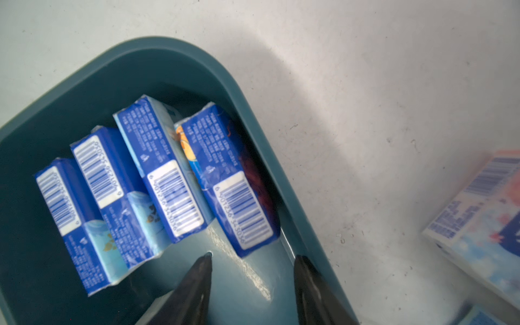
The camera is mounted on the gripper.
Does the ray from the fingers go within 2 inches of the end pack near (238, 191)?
yes
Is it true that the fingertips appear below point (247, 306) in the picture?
no
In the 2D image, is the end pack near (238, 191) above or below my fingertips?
above
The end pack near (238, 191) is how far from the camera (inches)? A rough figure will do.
4 inches
